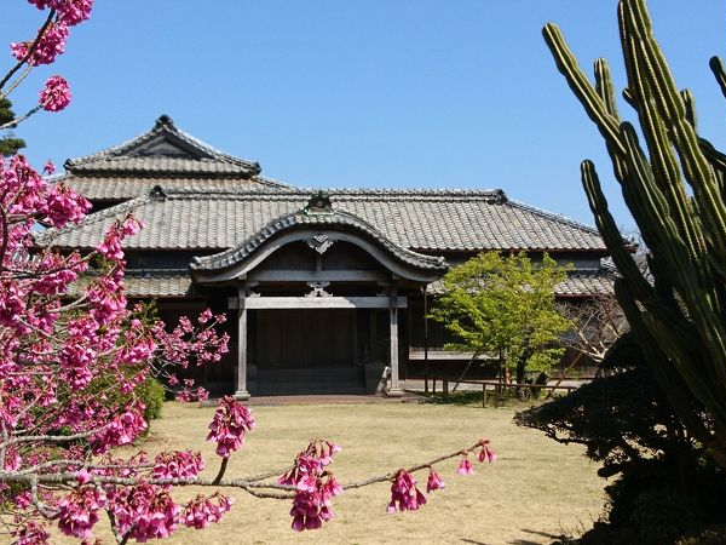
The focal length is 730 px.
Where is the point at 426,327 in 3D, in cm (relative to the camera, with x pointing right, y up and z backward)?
(167, -145, -1929)

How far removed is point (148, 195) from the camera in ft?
77.6

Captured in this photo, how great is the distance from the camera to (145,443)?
36.8ft

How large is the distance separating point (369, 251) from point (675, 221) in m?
13.7

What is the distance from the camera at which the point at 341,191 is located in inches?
993

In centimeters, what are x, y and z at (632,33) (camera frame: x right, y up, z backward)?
(185, 164, -502)

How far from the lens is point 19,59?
11.8ft

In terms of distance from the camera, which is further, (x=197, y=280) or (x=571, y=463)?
(x=197, y=280)

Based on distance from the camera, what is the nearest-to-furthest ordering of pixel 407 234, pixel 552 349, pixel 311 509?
pixel 311 509 → pixel 552 349 → pixel 407 234

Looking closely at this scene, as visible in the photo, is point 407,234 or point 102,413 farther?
point 407,234

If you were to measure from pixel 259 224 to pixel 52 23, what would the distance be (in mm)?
19352

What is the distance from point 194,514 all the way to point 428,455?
7.48 m

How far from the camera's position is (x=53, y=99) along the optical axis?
4211mm

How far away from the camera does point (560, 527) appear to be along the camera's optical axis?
21.8 feet

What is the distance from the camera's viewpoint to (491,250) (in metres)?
22.0

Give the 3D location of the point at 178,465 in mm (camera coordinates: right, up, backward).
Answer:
(-791, -827, -3157)

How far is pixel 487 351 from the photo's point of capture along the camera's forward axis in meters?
17.5

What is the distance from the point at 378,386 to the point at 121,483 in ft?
54.7

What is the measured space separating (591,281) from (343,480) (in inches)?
598

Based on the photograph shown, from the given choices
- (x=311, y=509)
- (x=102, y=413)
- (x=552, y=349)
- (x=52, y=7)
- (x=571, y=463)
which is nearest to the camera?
(x=311, y=509)

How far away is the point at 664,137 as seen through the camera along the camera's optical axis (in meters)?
4.85

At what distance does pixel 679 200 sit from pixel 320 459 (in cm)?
323

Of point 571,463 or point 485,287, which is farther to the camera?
point 485,287
